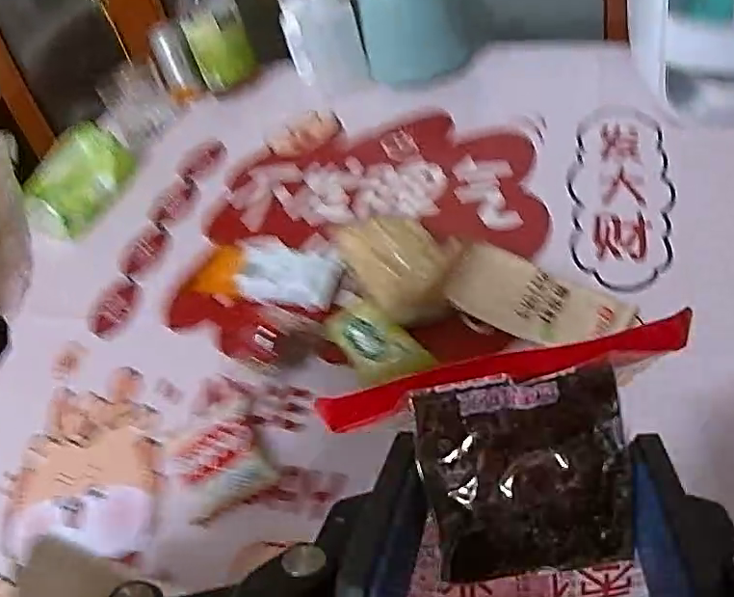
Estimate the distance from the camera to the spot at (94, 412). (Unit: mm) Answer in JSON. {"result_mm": 445}
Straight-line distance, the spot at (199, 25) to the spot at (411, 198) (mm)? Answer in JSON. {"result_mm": 371}
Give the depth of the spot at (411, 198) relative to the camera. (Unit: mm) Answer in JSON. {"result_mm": 489}
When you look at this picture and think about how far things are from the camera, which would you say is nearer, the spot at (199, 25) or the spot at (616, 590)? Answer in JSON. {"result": "spot at (616, 590)"}
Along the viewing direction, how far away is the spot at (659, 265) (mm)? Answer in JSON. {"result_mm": 373}
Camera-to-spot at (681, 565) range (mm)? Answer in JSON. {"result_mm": 70}
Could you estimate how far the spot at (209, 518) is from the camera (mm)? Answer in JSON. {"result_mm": 357}
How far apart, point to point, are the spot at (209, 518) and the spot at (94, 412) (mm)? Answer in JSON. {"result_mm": 158}
